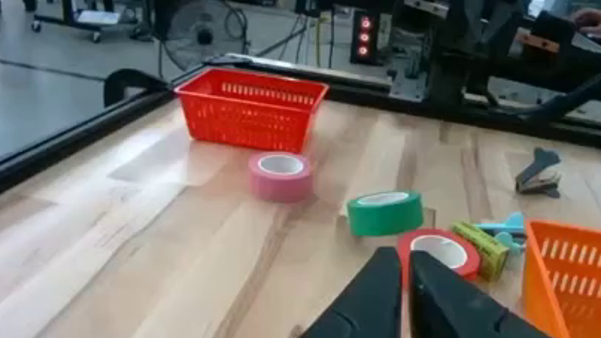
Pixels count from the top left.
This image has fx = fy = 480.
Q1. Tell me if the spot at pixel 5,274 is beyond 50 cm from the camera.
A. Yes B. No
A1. B.

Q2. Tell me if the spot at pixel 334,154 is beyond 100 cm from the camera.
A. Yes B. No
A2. B.

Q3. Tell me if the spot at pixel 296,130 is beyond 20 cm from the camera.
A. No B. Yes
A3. B.

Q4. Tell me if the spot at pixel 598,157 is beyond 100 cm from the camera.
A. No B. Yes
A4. A.

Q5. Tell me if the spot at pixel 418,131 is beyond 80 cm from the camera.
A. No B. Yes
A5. A.

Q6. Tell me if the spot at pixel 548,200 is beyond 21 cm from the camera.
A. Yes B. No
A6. A.

